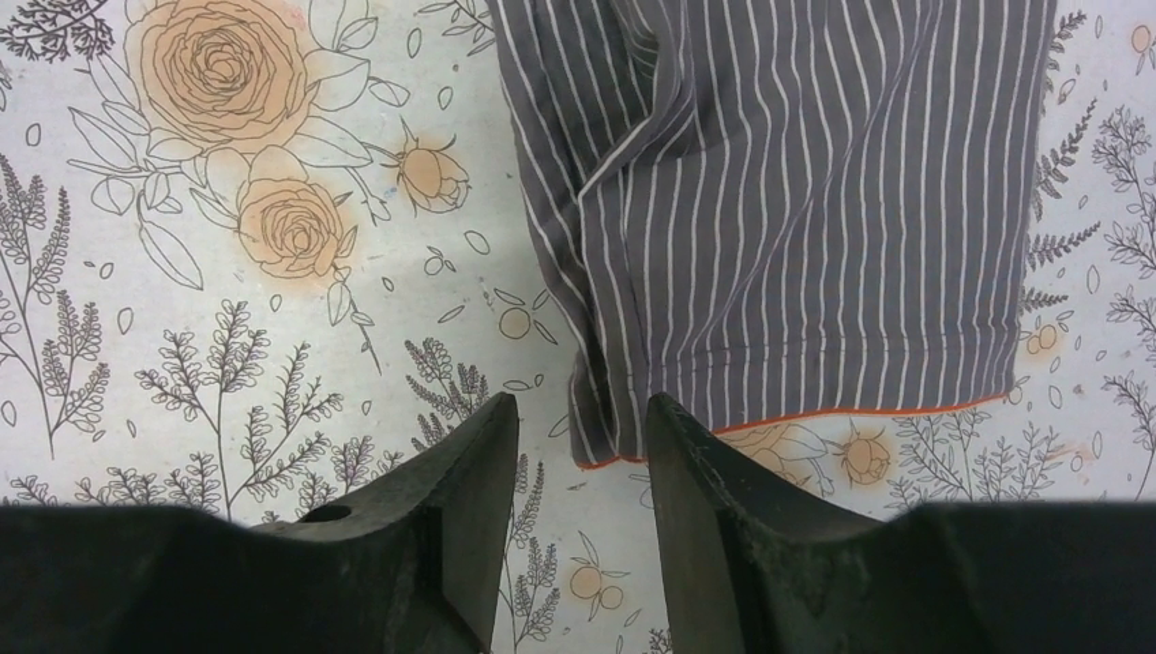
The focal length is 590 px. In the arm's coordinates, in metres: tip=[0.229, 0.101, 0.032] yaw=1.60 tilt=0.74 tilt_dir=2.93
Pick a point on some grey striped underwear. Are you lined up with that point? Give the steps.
Grey striped underwear: pixel (776, 149)
Going straight down, the gripper lands at: (564, 384)
Gap right in the image ≈ 0.063 m
Gap up in the image ≈ 0.067 m
Image right, in the arm's axes = (cos(yaw), sin(yaw)) = (cos(1.60), sin(1.60)) = (-0.029, 1.000)
Image up, in the arm's axes = (-sin(yaw), cos(yaw)) = (-1.000, -0.029)
Move = gap right · image right + gap up · image up = 0.063 · (-0.029, 1.000) + 0.067 · (-1.000, -0.029) = (-0.069, 0.061) m
Goal = tip + move = (0.229, 0.101) + (-0.069, 0.061) = (0.160, 0.162) m
Length of the move = √((-0.069)² + 0.061²) = 0.092 m
Lined up (within 0.02 m)? 0.092 ≥ 0.02, so no
